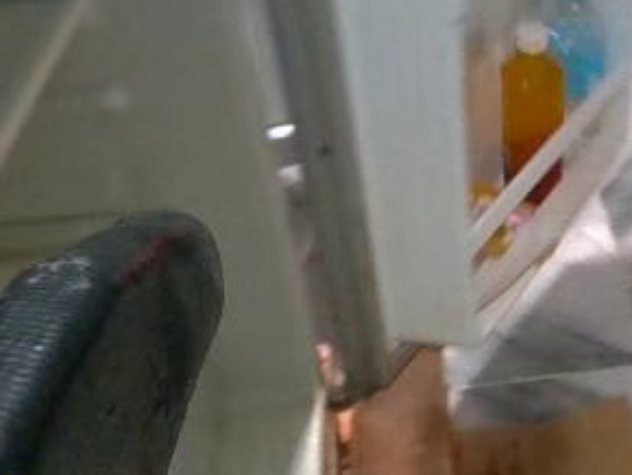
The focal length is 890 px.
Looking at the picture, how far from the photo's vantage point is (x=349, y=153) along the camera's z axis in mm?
645

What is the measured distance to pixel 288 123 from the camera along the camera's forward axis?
25.07 inches

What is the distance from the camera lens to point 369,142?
0.647 m

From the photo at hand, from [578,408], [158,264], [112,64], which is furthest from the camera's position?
[578,408]

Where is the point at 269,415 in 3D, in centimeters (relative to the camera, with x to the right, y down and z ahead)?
(-3.8, 15.0, 77.1)

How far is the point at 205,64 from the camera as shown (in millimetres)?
560

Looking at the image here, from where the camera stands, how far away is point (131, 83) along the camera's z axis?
571mm

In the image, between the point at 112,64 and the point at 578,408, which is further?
the point at 578,408

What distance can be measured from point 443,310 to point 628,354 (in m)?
0.401

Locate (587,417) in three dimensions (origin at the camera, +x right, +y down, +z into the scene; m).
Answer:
(0.301, 0.200, 0.965)

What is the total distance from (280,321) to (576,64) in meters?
0.385

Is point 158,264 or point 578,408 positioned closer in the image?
point 158,264

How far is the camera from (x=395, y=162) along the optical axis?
0.652 meters

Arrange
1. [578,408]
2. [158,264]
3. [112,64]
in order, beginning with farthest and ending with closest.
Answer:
1. [578,408]
2. [112,64]
3. [158,264]

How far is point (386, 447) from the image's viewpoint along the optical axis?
78.6 cm

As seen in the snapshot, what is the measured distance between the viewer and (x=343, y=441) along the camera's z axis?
0.805 meters

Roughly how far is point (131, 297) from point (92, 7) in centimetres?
49.2

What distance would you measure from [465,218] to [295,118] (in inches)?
6.04

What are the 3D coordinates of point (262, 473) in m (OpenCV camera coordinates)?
(-0.041, 0.188, 0.729)

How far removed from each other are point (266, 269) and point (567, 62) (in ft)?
1.206

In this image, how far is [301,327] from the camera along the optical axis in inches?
28.68

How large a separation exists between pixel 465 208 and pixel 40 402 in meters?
0.615

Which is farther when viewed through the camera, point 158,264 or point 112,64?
point 112,64
